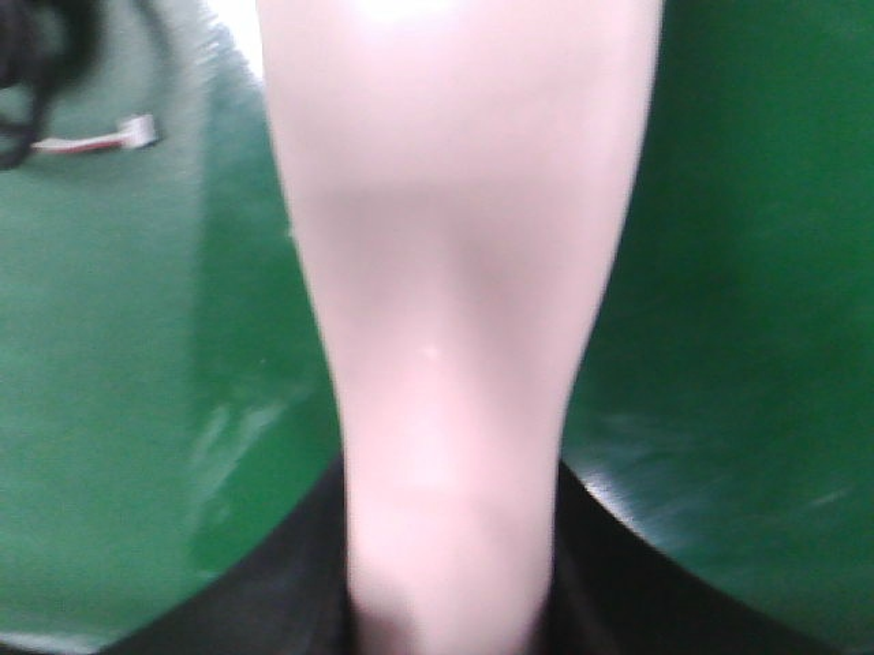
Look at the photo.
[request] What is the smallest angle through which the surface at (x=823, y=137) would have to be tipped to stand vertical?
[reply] 90 deg
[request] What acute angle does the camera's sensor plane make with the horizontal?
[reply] 20 deg
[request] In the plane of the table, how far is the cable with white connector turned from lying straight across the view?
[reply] 5 deg
